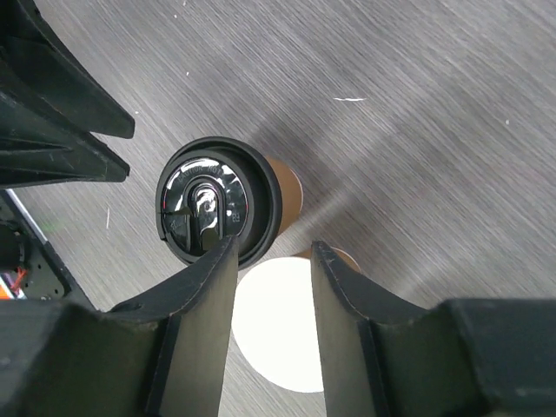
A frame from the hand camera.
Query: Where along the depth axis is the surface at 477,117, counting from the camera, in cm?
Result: I'd say 24.1 cm.
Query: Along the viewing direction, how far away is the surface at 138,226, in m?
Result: Estimated at 0.370 m.
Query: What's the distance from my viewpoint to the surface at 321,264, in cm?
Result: The depth is 11.4 cm.
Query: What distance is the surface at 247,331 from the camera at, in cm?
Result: Close to 22.4 cm.
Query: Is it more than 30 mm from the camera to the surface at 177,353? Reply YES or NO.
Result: YES.
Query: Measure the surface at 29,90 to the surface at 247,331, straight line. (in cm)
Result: It comes to 18.0 cm.
